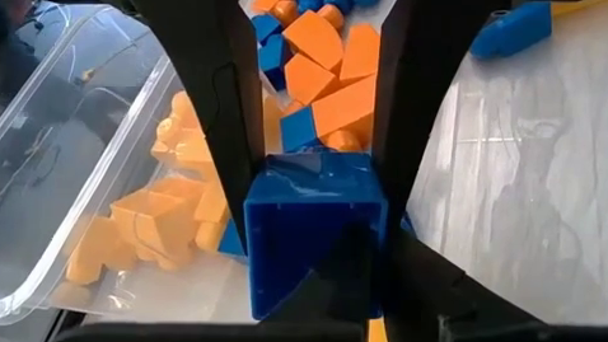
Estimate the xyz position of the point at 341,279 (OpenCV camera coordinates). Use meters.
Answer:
(0.007, 0.019, 0.071)

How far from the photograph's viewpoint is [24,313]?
21.0 cm

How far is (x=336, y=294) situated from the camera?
0.215 feet

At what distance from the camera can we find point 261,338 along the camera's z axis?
3.5 cm

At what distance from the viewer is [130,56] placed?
1.377ft

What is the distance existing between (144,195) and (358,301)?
273mm

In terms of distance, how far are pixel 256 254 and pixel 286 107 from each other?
0.293 meters

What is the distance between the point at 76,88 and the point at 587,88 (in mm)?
417

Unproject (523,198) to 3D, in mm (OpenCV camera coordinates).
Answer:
(140, 18, 256)

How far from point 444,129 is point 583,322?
6.08 inches

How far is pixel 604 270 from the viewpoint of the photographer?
217 mm

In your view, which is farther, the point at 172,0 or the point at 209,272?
the point at 209,272

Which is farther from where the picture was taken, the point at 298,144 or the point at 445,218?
the point at 298,144

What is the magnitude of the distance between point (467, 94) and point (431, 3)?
249 millimetres

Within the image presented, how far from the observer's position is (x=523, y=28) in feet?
0.953

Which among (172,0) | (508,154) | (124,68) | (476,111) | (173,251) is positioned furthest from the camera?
(124,68)

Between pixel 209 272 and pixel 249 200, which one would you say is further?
pixel 209 272

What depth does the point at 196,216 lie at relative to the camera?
337 mm

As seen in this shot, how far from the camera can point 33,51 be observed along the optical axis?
138.42 inches

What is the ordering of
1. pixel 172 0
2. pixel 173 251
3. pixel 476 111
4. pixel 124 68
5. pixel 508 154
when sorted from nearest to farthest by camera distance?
pixel 172 0 < pixel 508 154 < pixel 476 111 < pixel 173 251 < pixel 124 68

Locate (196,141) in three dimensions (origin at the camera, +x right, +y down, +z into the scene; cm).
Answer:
(-8.5, -2.3, 33.1)

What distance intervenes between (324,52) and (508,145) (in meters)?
0.179

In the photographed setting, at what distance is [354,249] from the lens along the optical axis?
0.083 metres
